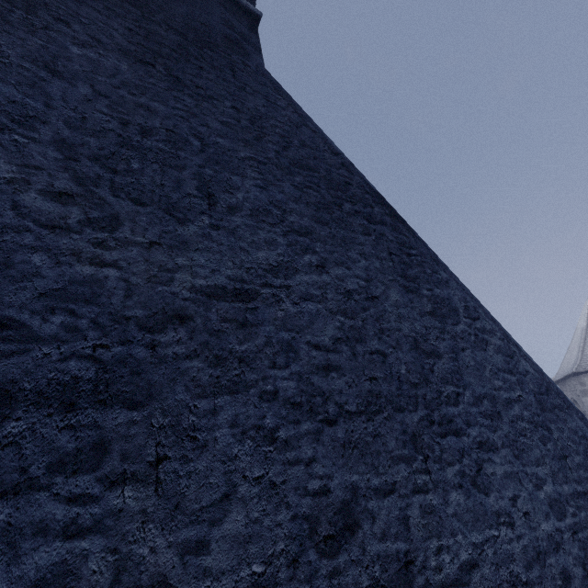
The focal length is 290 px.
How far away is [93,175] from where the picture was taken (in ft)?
6.68

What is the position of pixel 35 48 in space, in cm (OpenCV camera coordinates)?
(-193, -183, 219)

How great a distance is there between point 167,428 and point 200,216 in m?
1.52

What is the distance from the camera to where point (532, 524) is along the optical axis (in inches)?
95.8

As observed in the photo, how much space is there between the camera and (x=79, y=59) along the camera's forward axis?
7.75ft

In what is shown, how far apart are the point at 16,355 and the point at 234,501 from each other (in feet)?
4.47

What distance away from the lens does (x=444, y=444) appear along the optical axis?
239 cm

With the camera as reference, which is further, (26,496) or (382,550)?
(382,550)

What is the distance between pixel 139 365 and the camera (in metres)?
1.70

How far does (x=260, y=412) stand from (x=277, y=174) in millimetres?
2186

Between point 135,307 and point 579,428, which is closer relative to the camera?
point 135,307

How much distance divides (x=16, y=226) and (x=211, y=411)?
5.09 ft

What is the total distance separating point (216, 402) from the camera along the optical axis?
1.79 m

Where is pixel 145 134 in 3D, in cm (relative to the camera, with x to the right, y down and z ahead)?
(-120, -129, 238)

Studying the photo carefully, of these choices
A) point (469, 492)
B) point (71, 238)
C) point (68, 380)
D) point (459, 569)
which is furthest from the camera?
point (469, 492)

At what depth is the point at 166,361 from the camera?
1.77 meters

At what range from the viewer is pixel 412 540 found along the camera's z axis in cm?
195

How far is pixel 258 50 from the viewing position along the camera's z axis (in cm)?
388

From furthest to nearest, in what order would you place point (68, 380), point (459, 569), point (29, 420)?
point (459, 569) > point (68, 380) > point (29, 420)

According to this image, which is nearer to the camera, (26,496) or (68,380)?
(26,496)

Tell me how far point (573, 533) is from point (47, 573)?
3.87 meters

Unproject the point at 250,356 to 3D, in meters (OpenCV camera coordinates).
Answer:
(-0.30, 0.42, 2.00)

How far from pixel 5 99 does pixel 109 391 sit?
205 cm
